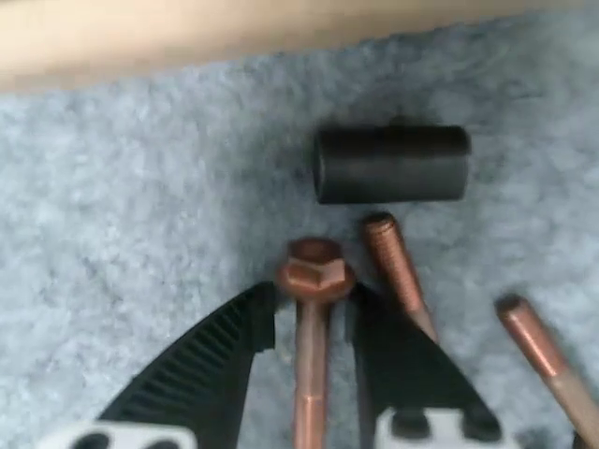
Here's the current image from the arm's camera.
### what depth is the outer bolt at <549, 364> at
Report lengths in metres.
0.125

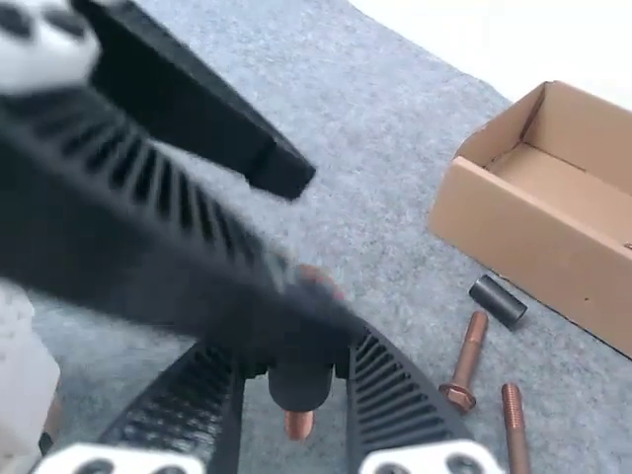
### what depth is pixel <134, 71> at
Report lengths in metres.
0.099

